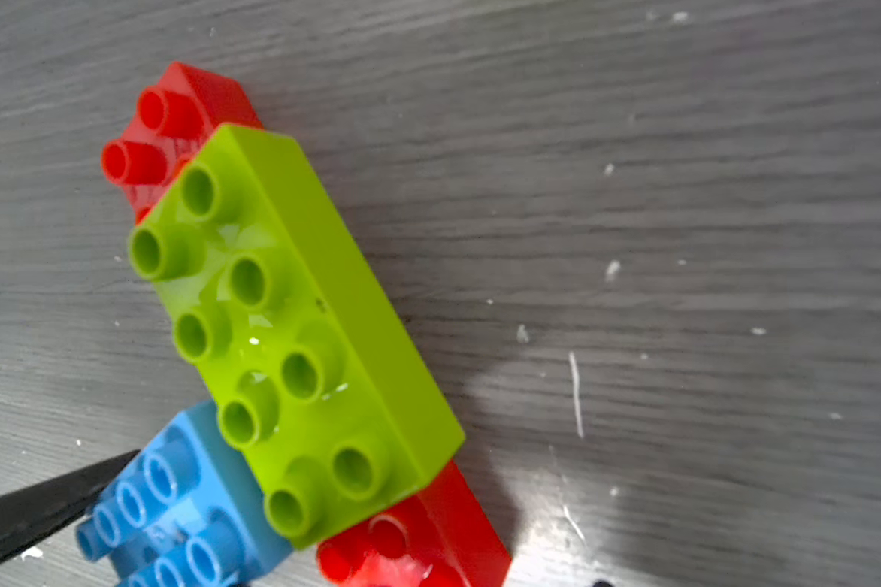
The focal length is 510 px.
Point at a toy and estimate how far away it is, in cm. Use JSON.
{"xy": [335, 415], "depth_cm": 8.5}
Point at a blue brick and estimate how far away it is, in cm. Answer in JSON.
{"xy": [180, 518], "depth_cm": 10.3}
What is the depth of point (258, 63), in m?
0.123
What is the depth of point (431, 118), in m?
0.108
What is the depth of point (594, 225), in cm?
9.8
